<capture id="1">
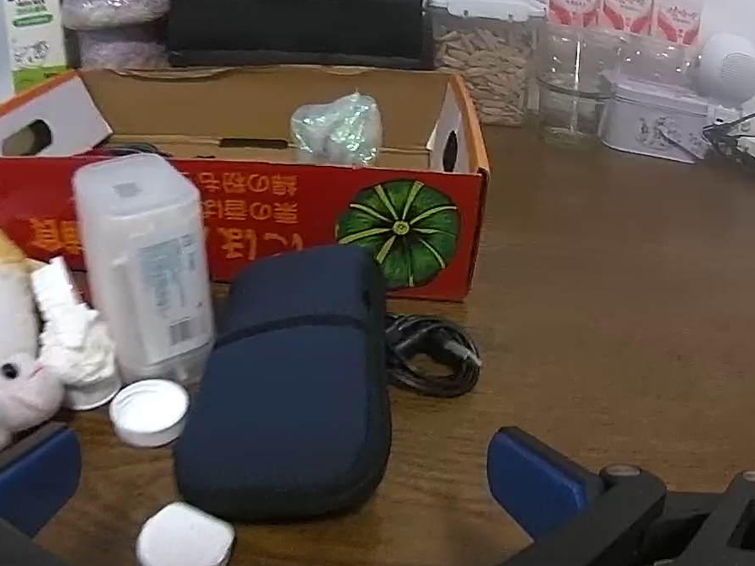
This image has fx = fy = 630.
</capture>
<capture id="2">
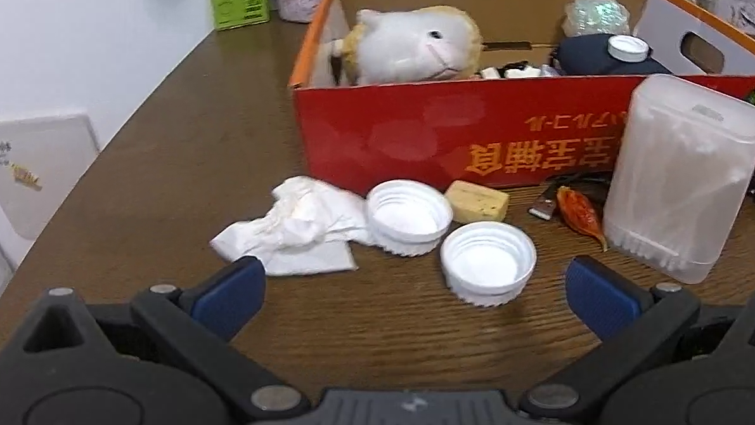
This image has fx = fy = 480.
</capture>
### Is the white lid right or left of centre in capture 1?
Left

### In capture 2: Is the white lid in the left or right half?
Right

